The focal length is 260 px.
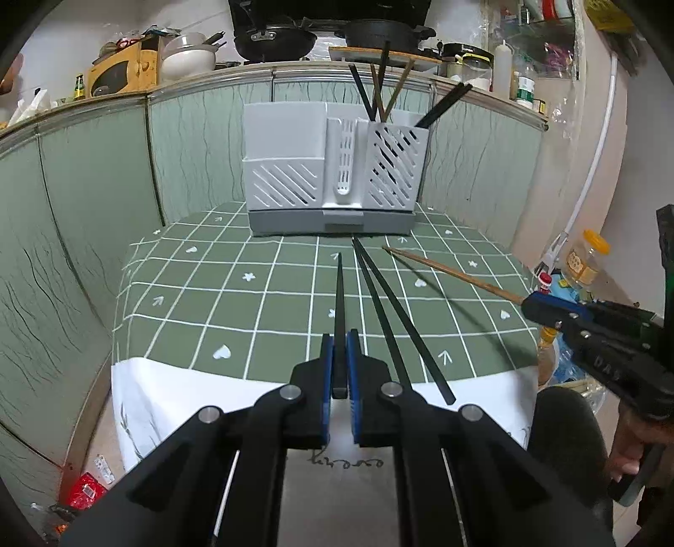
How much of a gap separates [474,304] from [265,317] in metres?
0.226

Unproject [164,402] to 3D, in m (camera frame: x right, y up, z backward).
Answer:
(-0.132, -0.095, -0.150)

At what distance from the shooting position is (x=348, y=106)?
1.051ft

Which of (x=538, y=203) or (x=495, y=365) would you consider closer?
(x=495, y=365)

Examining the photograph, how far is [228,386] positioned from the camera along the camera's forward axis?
6.89 inches

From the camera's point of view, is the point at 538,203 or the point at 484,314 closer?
the point at 484,314

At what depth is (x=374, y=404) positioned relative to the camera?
0.243ft

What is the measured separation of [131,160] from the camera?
559 mm

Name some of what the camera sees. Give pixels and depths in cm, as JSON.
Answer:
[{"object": "white holder", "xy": [295, 168], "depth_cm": 30.3}, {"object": "green checked tablecloth", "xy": [211, 295], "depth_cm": 25.0}]

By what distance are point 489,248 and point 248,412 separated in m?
0.422

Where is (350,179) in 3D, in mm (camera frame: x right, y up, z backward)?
(18, 132, -323)

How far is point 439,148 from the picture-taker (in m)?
0.648

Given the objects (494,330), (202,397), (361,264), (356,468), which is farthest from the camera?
(361,264)

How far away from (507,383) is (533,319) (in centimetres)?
6.9

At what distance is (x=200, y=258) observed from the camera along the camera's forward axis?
0.976 ft

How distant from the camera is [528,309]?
0.159 metres

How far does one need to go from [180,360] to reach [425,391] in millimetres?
203

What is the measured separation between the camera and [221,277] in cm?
27.4
